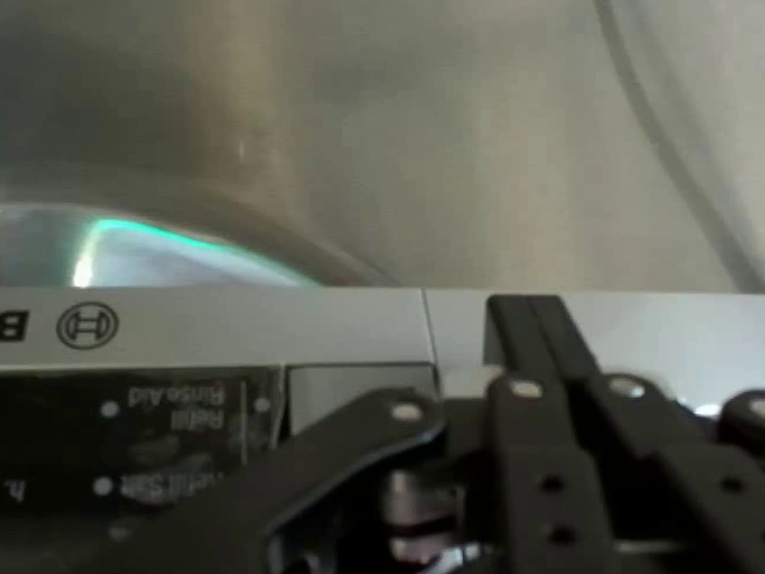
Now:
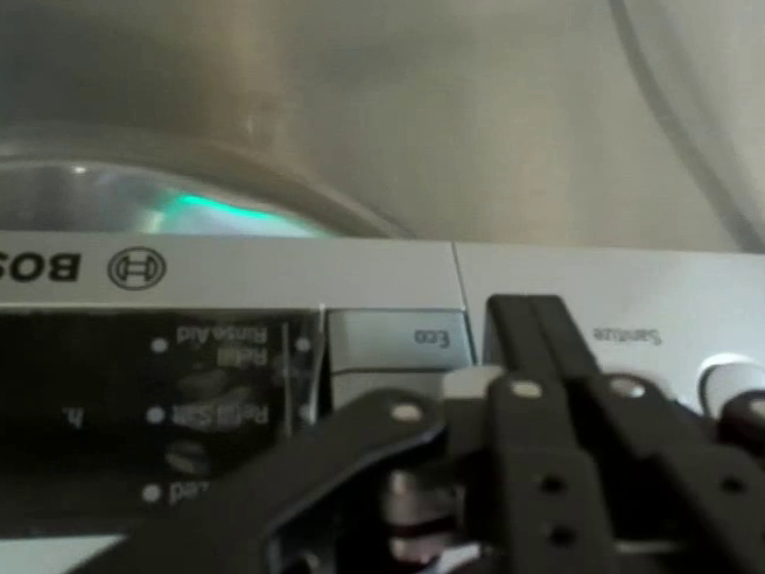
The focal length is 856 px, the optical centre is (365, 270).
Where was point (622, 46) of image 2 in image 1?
[608, 66]
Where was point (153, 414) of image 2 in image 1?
[100, 485]
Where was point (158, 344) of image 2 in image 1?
[108, 408]
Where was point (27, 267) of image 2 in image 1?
out of view
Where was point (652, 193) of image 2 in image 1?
[638, 224]
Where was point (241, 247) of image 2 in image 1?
[200, 300]
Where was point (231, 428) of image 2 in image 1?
[184, 499]
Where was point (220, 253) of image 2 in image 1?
[178, 306]
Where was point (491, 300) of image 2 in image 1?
on the gripper
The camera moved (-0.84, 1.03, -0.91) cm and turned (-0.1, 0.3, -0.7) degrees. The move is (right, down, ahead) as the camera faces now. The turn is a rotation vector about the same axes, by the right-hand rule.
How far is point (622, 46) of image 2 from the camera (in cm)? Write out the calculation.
In image 1: (608, 66)
Lens distortion: small
With the camera's turn undone = (608, 66) rotated by (0.1, -0.3, 0.7) degrees = (606, 68)
Shift in y = 68 - 46 = 22 px
Pixels from centre = 68 - 270 = -202 px
Depth = (focal length * move down - pixels from centre * move ahead) / shift = (856 * 1.03 - (-202) * (-0.91)) / 22 = (881.68 - 183.82) / 22 = 697.86 / 22 = 31.7 cm
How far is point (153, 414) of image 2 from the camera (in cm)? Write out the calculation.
In image 1: (100, 485)
Lens distortion: small
With the camera's turn undone = (100, 485) rotated by (0.1, -0.3, 0.7) degrees = (93, 480)
Shift in y = 480 - 414 = 66 px
Pixels from centre = 480 - 270 = 210 px
Depth = (focal length * move down - pixels from centre * move ahead) / shift = (856 * 1.03 - 210 * (-0.91)) / 66 = (881.68 - (-191.1)) / 66 = 1072.78 / 66 = 16.3 cm
